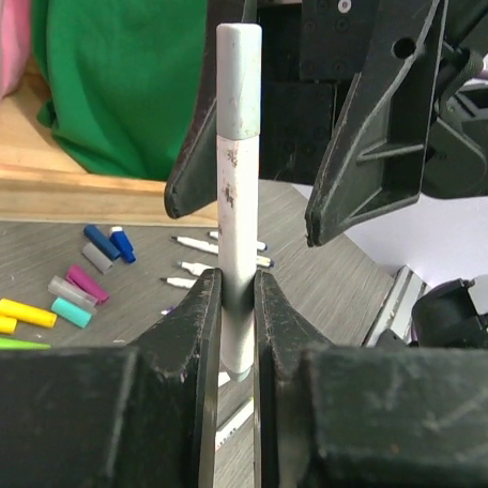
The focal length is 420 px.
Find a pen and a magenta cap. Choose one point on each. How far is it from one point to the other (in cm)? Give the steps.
Pen: pixel (202, 246), depth ≈ 47.3 cm
Magenta cap: pixel (76, 276), depth ≈ 35.3 cm
Difference across the image ≈ 9.9 cm
Depth difference = 47.3 - 35.3 = 12.0 cm
Straight-line distance = √(difference across the image² + depth difference²) = √(9.9² + 12.0²) = 15.6 cm
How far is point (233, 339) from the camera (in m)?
0.150
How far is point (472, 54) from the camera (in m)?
0.223
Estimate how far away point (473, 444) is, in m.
0.030
